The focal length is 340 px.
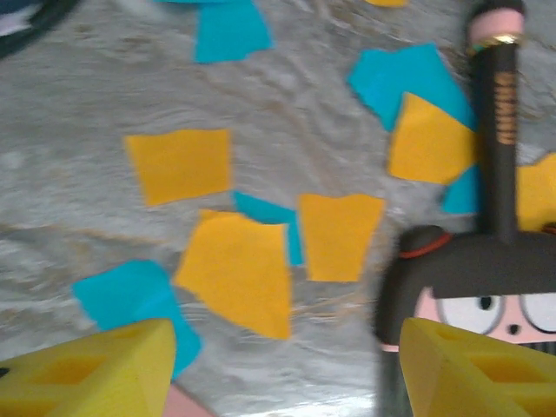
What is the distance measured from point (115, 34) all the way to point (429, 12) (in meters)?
0.194

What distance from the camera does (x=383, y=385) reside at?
0.203 metres

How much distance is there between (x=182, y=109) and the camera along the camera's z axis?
19.8cm

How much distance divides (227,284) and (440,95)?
17.5 cm

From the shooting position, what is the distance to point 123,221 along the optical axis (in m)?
0.191

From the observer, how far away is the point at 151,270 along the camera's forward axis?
19.2cm

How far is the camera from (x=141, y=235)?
192mm

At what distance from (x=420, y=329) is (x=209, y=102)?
169 millimetres

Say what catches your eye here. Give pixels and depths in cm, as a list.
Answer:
- brush [486,278]: 19.4 cm

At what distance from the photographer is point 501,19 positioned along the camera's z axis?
0.195 m

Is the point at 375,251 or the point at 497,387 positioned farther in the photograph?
the point at 375,251

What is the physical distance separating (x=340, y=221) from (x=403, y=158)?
2.19 inches

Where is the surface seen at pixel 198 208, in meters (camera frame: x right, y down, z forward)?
(-0.048, -0.001, 0.196)

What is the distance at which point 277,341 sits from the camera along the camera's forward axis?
0.197m

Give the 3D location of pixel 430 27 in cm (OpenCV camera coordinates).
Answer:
(9.5, -11.6, 21.6)

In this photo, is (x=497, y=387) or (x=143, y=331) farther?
(x=143, y=331)

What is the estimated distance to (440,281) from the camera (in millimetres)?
192
